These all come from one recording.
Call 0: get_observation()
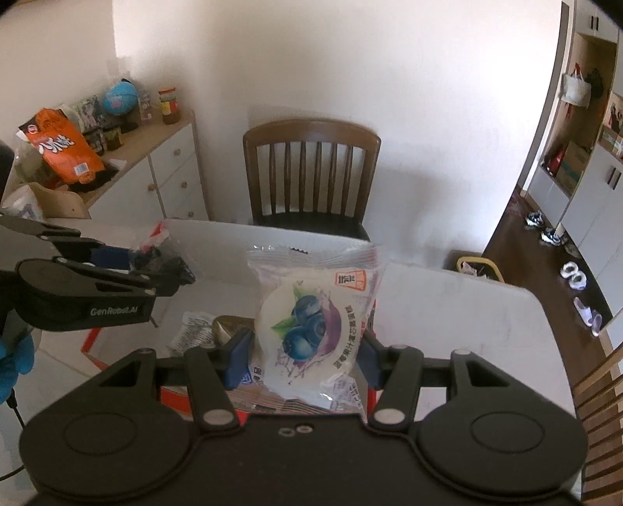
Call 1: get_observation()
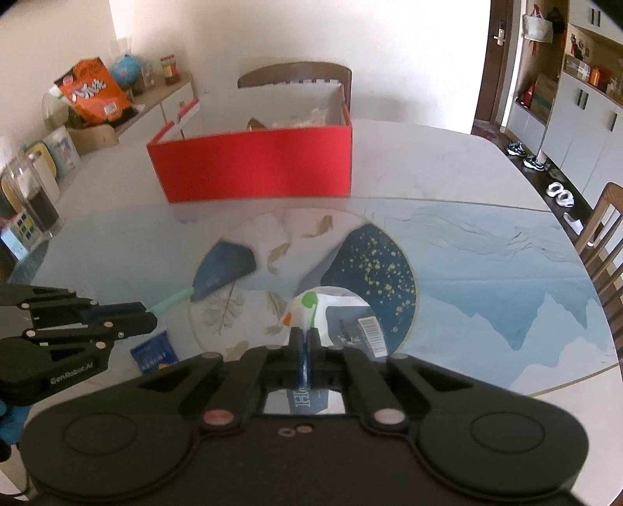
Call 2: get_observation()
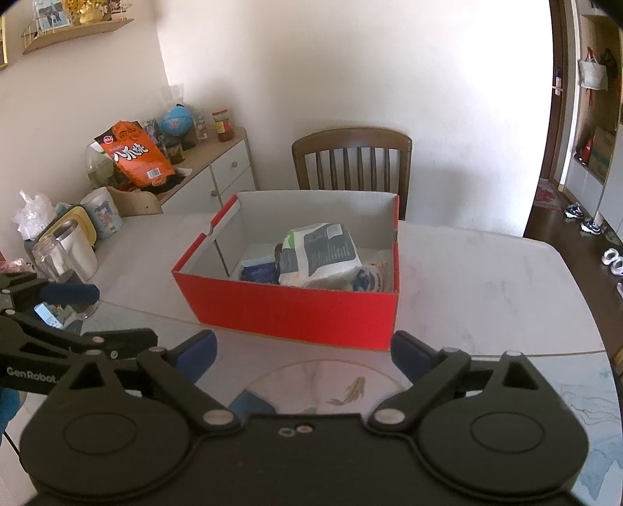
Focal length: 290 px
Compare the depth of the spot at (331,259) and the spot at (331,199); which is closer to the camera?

the spot at (331,259)

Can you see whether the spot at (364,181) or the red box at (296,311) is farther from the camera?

the spot at (364,181)

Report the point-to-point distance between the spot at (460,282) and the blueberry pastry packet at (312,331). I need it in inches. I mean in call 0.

15.8 inches

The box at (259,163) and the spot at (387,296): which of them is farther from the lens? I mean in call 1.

the box at (259,163)

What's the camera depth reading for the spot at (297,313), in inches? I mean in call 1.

5.8 inches

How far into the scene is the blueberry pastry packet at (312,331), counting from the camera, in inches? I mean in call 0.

4.9 inches

